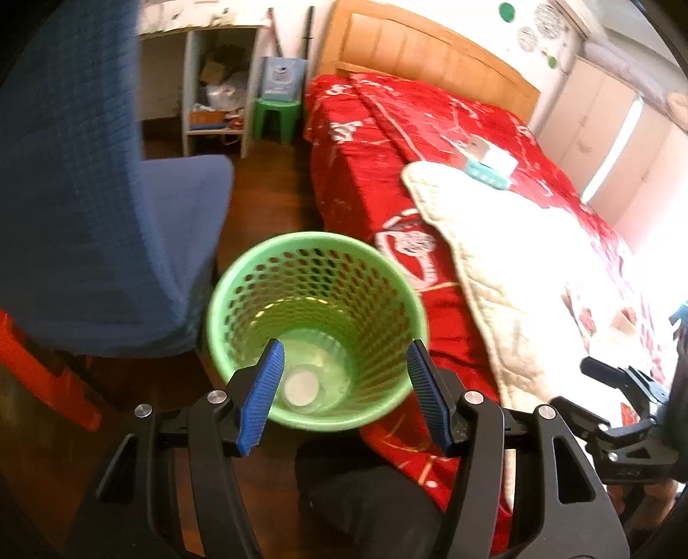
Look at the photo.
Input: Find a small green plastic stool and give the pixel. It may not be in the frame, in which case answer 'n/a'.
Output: (x=278, y=105)
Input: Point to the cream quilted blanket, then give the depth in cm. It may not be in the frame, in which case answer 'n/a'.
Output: (x=495, y=258), 32.9 cm
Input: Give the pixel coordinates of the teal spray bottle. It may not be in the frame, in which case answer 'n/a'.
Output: n/a
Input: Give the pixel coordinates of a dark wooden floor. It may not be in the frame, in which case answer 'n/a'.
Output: (x=267, y=202)
